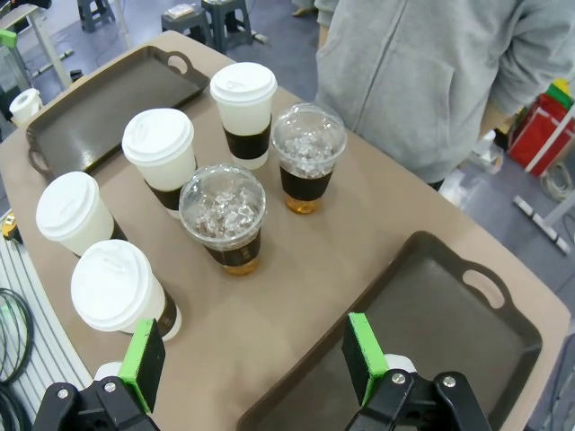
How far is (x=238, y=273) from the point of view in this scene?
1.428ft

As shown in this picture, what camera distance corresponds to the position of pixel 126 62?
2.234 ft

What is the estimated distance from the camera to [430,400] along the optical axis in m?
0.08

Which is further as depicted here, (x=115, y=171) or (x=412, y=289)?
(x=115, y=171)

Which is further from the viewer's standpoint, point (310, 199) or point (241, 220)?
point (310, 199)

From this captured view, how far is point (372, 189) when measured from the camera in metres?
0.52

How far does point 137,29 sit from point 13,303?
9.407 feet

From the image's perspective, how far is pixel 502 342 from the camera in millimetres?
398

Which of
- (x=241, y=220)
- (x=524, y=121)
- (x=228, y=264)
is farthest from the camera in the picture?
(x=524, y=121)

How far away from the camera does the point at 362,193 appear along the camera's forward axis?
52.0cm

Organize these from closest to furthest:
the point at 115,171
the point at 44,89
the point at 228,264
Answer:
1. the point at 228,264
2. the point at 115,171
3. the point at 44,89

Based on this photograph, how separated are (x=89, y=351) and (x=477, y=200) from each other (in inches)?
72.20

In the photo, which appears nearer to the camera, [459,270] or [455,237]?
[459,270]

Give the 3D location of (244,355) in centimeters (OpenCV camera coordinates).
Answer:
(-5.5, 17.0, 39.6)

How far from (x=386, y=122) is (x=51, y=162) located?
667 millimetres

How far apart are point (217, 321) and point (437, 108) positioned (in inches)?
18.42

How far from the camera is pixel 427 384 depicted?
0.09 metres

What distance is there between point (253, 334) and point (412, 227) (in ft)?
0.96

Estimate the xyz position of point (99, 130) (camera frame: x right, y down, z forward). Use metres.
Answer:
(-0.392, -0.194, 0.580)

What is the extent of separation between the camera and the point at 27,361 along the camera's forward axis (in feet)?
1.58

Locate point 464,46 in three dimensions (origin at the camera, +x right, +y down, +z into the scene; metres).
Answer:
(0.255, -0.257, 0.373)

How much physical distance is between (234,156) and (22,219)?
0.44 metres

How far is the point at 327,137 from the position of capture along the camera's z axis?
36.5 centimetres
